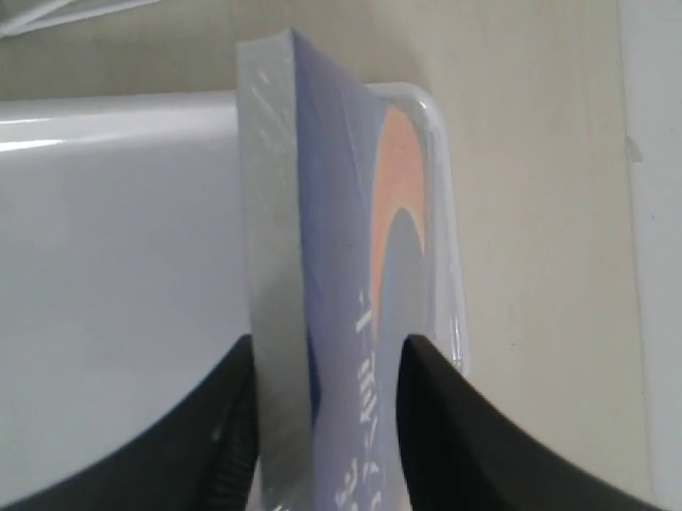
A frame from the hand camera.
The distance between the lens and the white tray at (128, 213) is twenty-one centimetres.
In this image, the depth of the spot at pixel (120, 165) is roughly twenty-one centimetres.
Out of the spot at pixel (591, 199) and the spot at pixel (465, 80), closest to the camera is the spot at pixel (465, 80).
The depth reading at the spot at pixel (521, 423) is thirty-eight centimetres.
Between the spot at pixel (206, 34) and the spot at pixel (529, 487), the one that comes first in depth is the spot at pixel (529, 487).
